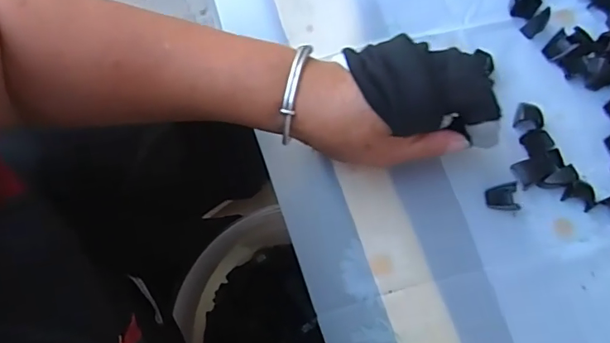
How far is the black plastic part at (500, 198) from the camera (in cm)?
34.1
